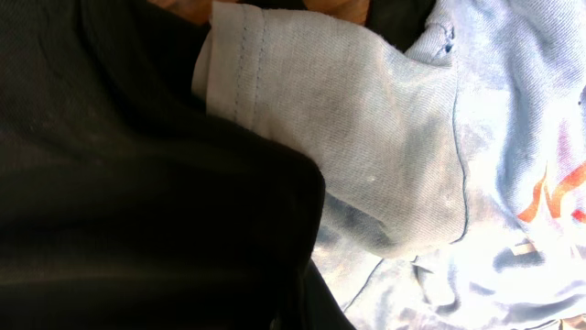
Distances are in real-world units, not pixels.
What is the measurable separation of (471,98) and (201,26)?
0.373 feet

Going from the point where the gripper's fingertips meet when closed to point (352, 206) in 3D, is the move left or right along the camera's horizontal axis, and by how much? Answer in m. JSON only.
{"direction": "right", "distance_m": 0.025}

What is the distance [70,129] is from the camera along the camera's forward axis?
0.101 meters

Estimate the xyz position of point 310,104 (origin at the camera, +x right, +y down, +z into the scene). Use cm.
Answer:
(0.7, -1.9, 9.6)

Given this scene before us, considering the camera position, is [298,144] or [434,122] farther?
[434,122]

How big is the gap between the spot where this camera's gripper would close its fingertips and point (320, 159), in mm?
39

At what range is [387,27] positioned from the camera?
0.371 ft

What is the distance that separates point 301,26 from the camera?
0.090 meters

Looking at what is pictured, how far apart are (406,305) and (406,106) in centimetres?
16.4

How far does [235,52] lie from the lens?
87 mm

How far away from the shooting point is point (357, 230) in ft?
0.397

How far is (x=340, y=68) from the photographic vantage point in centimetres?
9.8

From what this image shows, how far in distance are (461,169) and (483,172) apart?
2.4 cm

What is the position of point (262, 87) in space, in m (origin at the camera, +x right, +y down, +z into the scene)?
(-0.009, -0.023, 0.091)

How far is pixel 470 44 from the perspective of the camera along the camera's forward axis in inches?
4.56

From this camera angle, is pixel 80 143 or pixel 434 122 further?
pixel 434 122

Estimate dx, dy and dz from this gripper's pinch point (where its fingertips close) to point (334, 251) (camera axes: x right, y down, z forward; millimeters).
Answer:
(25, 14, 72)

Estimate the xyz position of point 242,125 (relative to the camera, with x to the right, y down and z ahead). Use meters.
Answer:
(-0.015, -0.012, 0.094)

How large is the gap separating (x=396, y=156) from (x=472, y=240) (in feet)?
0.311

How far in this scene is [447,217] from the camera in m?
0.124

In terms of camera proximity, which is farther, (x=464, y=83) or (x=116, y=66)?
(x=464, y=83)

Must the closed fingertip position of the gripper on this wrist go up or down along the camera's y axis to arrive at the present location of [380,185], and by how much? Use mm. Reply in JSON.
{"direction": "up", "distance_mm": 27}

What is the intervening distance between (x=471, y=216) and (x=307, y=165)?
106 millimetres

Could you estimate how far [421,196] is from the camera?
0.116 meters

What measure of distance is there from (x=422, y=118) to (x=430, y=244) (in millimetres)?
53
